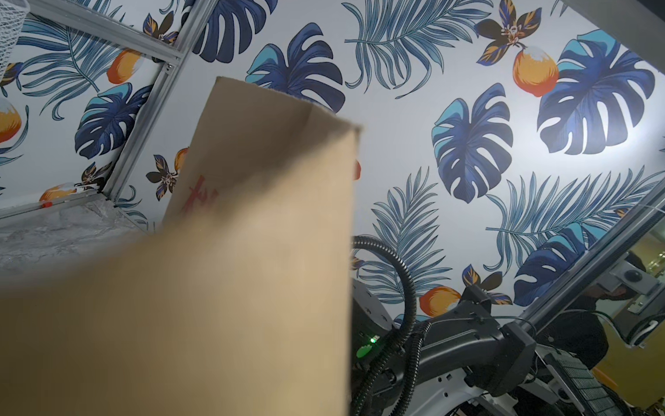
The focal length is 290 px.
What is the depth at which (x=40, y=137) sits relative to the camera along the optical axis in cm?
50.0

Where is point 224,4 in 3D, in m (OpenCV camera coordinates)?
(-0.262, -0.460, 0.669)

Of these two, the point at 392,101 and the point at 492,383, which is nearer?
the point at 492,383

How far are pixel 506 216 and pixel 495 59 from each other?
0.319 meters

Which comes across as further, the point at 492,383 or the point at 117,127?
the point at 117,127

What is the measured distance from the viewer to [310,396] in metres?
0.071

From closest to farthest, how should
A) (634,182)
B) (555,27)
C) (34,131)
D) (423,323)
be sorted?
(423,323) → (34,131) → (555,27) → (634,182)

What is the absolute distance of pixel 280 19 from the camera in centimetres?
66.8

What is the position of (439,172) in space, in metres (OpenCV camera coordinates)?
(0.240, -0.078, 0.710)

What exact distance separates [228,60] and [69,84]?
13.20 inches

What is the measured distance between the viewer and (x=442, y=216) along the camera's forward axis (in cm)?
73.1

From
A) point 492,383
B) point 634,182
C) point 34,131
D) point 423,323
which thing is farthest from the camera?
point 634,182

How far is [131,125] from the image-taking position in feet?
2.379

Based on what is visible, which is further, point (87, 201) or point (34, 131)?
point (87, 201)

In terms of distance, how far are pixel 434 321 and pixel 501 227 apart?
1.419 feet

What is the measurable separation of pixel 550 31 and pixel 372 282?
24.69 inches

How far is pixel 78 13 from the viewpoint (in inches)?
15.41

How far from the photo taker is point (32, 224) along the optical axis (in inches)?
20.58

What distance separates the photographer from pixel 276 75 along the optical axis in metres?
0.694

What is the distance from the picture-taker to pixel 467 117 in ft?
2.231

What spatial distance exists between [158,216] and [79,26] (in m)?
0.500

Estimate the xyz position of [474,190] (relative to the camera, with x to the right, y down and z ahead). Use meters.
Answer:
(0.317, -0.039, 0.712)

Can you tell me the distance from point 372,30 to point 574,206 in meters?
0.565
